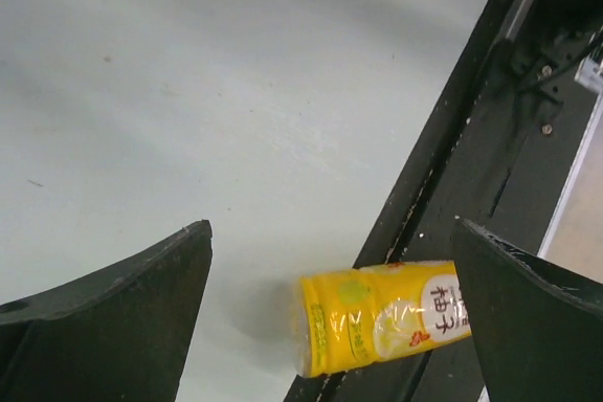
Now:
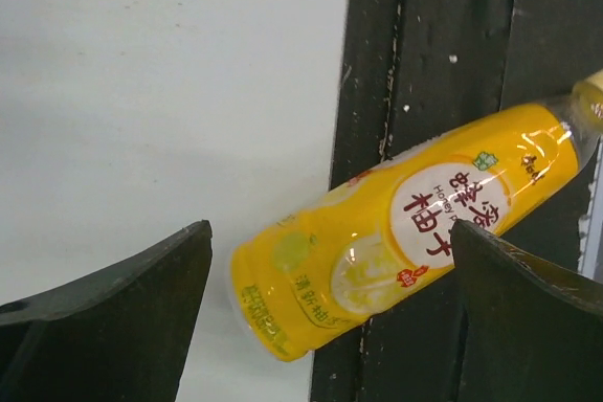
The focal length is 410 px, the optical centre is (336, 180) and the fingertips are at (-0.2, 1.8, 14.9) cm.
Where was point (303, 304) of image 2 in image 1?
[350, 330]
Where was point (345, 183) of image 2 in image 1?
[381, 265]
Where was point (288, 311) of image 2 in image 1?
[339, 331]
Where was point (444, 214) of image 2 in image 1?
[451, 305]
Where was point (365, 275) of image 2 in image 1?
[396, 326]
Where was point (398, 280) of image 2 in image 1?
[412, 337]
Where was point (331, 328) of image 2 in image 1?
[355, 357]
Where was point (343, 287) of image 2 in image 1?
[380, 328]
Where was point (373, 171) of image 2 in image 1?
[405, 264]
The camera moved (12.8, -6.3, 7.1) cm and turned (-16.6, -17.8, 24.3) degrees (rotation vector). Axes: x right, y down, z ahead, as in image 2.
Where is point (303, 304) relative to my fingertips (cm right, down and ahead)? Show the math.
In image 1: (350, 330)
Lens distortion: small
With the camera's turn undone = (350, 330) rotated by (16.6, 17.8, -24.3) degrees = (514, 168)
Shift in x = 514 - 303 = 211 px
Pixels from centre = 514 - 336 = 178 px
Depth = (focal length * move right - pixels from centre * move ahead) / shift = (410 * 12.8 - 178 * 7.1) / 211 = (5248 - 1263.8) / 211 = 3984.2 / 211 = 18.9 cm
Right of the camera = (x - centre x) * depth / focal length = (303 - 336) * 18.9 / 410 = -1.5 cm
Down from the camera = (y - centre y) * depth / focal length = (304 - 180) * 18.9 / 410 = 5.7 cm
Offset = (right, down, depth) - fingertips = (-1.5, 5.7, 18.9) - (-0.2, 1.8, 14.9) = (-1.3, 3.9, 4.0) cm
Would the fingertips close on that exact spot? no
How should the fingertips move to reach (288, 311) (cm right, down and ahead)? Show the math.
In image 1: (339, 331)
Lens distortion: small
With the camera's turn undone = (339, 331) rotated by (16.6, 17.8, -24.3) degrees = (503, 173)
Shift in x = 503 - 288 = 215 px
Pixels from centre = 503 - 336 = 167 px
Depth = (focal length * move right - pixels from centre * move ahead) / shift = (410 * 12.8 - 167 * 7.1) / 215 = (5248 - 1185.7) / 215 = 4062.3 / 215 = 18.9 cm
Right of the camera = (x - centre x) * depth / focal length = (288 - 336) * 18.9 / 410 = -2.2 cm
Down from the camera = (y - centre y) * depth / focal length = (311 - 180) * 18.9 / 410 = 6.0 cm
Offset = (right, down, depth) - fingertips = (-2.2, 6.0, 18.9) - (-0.2, 1.8, 14.9) = (-2.0, 4.2, 4.0) cm
Would the fingertips close on that exact spot? no
